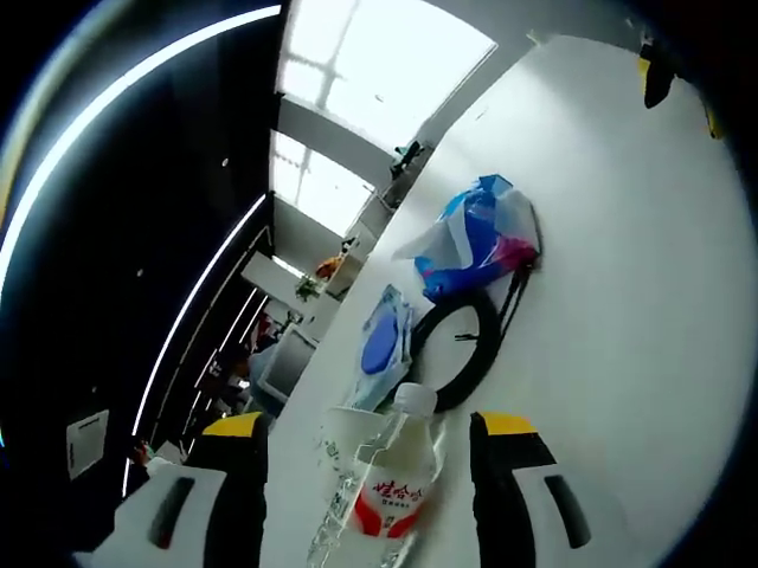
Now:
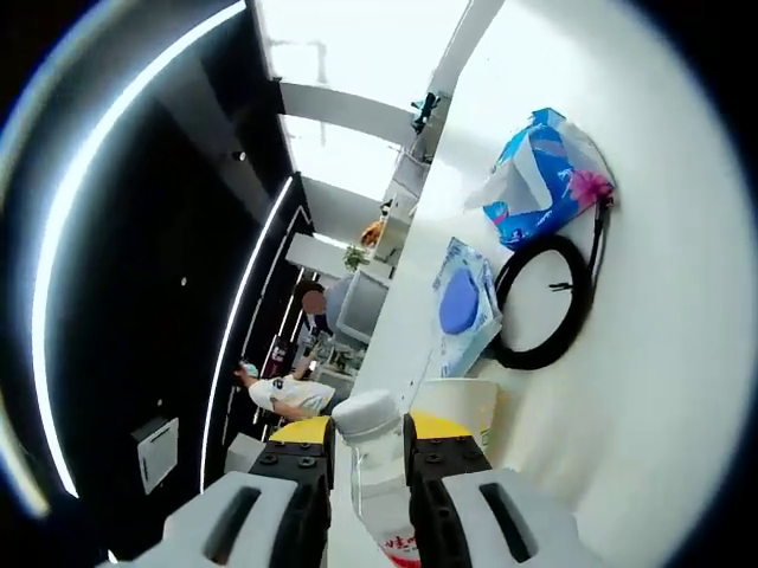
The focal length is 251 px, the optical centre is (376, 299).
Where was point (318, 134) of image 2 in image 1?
[301, 158]
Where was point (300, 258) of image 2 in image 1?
[255, 277]
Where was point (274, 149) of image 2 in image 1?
[256, 163]
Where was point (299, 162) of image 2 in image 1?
[276, 182]
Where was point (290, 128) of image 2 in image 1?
[278, 146]
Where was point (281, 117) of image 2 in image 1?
[272, 133]
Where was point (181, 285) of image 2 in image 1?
[137, 276]
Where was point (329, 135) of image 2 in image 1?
[312, 162]
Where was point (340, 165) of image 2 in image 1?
[313, 194]
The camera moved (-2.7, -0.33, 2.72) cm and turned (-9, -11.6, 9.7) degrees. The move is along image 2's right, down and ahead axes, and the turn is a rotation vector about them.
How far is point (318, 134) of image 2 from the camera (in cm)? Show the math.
Same point in image 1: (301, 158)
Lens distortion: too large to triangulate
Estimated depth ~ 350.4 cm
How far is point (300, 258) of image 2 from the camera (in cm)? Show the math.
Same point in image 1: (255, 277)
Lens distortion: too large to triangulate
Estimated depth ~ 559.6 cm
